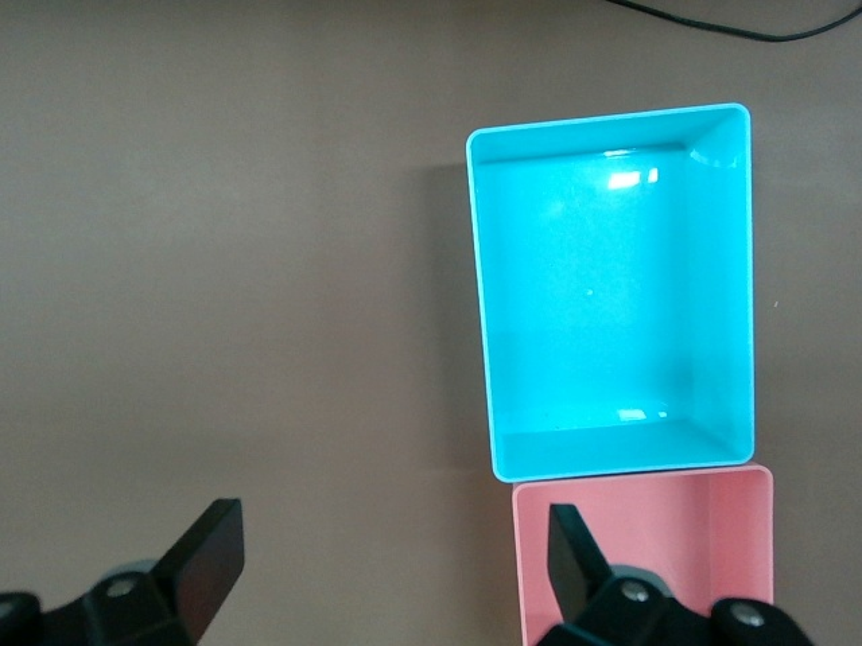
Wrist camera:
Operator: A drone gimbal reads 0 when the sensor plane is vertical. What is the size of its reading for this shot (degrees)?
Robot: 82 degrees
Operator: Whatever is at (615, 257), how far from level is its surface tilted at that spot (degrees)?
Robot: 0 degrees
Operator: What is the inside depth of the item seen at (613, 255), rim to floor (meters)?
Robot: 0.099 m
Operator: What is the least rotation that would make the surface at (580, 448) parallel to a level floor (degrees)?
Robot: 88 degrees
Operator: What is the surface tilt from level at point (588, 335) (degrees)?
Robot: 0 degrees
